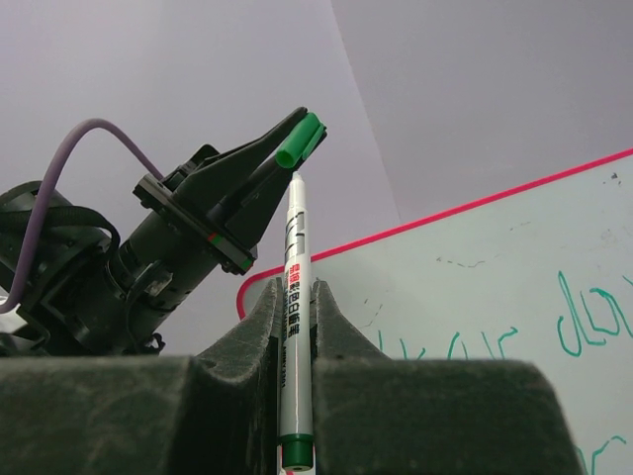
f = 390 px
The white marker @ <295, 380> is how far from the camera? Give it in m.
Answer: Approx. 0.101 m.
For my lab report, what is the width of the green cap @ <304, 138>? Give it in m.
Answer: Approx. 0.013 m.
Measure the green cap @ <304, 138> to the white marker @ <295, 380>, straight line. Give it in m.
Answer: Approx. 0.133 m.
what is distance of the green cap @ <304, 138> to the camera
Give it in m.
Answer: Approx. 0.200 m.
